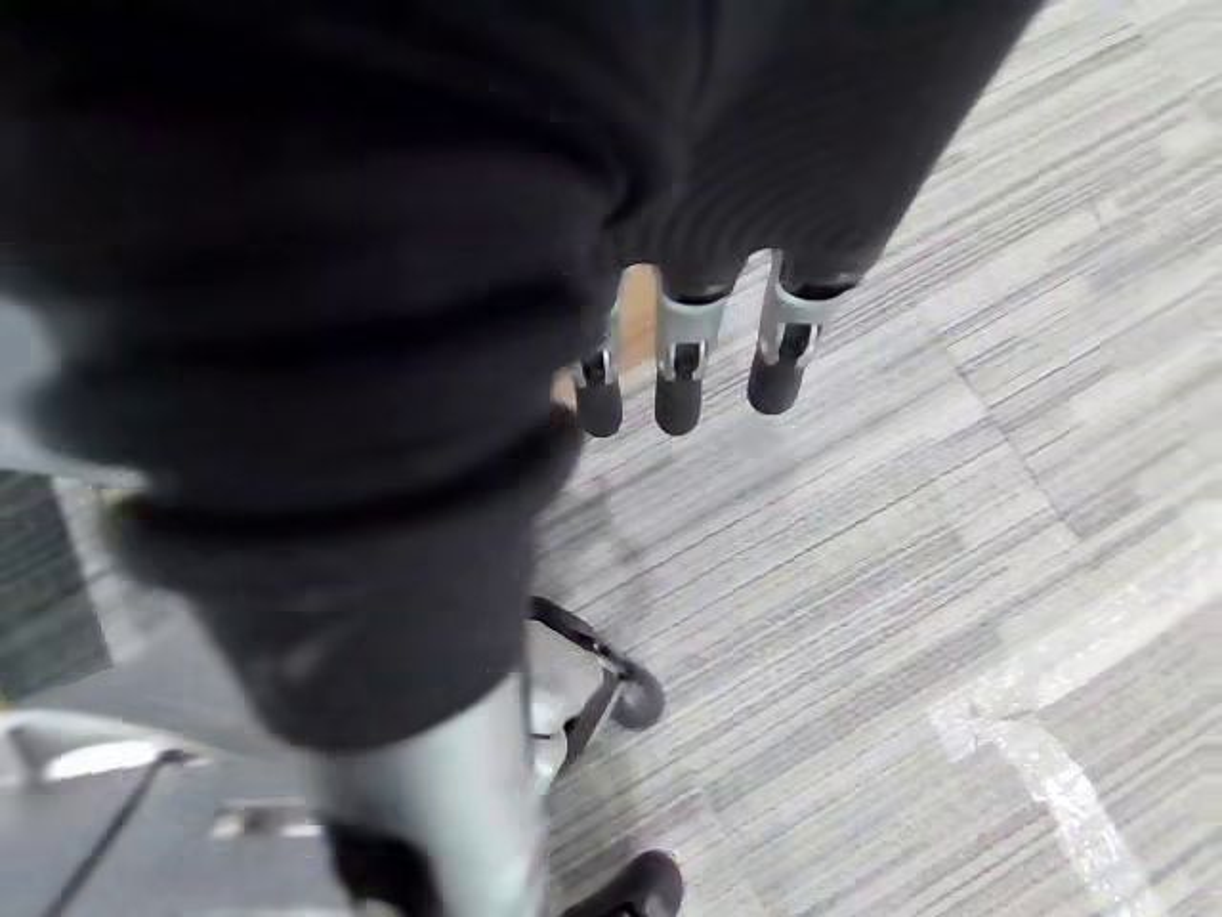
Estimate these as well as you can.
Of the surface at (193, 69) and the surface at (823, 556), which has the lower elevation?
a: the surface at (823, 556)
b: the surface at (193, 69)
a
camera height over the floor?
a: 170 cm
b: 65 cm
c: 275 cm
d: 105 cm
b
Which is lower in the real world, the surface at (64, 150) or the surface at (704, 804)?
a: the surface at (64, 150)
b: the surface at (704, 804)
b
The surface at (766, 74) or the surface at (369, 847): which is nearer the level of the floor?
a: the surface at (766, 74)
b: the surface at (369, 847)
b
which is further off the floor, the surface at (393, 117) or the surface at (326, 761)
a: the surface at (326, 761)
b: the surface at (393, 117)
b
